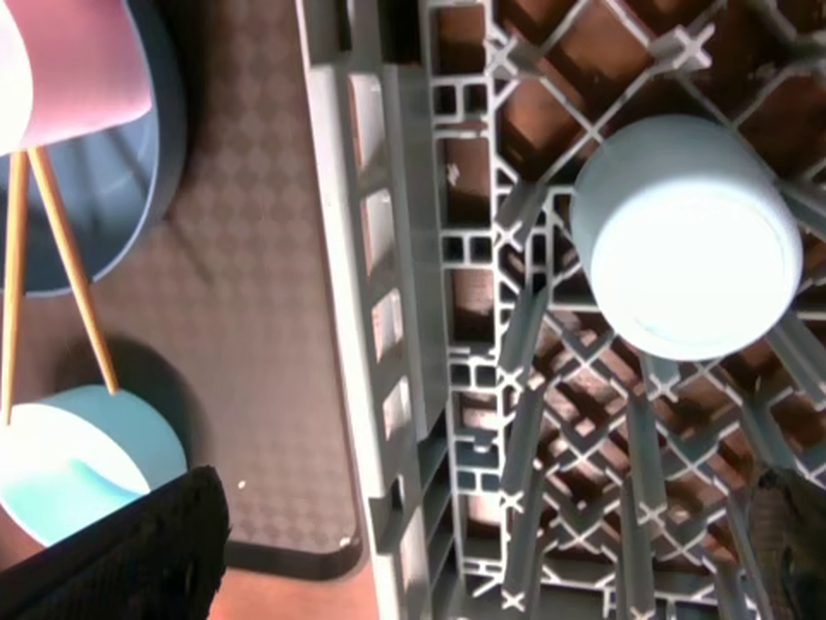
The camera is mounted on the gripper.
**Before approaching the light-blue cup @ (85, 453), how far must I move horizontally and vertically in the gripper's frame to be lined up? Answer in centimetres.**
left by 27 and down by 18

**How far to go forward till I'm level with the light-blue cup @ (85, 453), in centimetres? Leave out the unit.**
23

